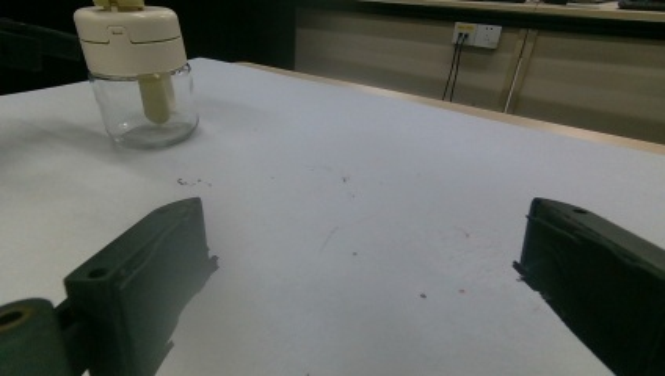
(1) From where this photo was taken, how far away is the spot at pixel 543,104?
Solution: 1.314 meters
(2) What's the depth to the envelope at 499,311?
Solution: This photo doesn't show any envelope.
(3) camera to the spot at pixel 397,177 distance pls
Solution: 0.284 meters
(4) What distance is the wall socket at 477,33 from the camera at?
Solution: 1.310 meters
